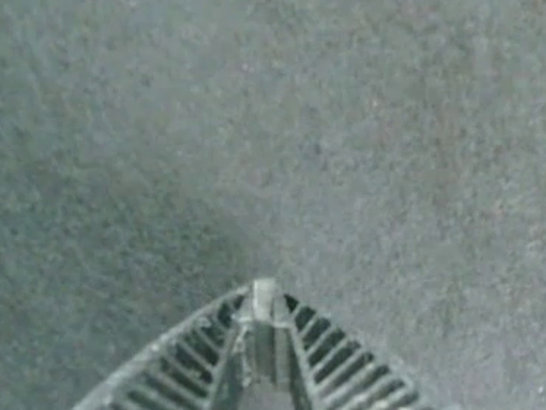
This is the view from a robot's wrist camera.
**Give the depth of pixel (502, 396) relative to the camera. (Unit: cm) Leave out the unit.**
12.7

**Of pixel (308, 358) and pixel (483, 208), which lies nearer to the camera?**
pixel (308, 358)

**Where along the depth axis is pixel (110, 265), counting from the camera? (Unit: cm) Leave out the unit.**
13.6

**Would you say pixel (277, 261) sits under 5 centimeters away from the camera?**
no

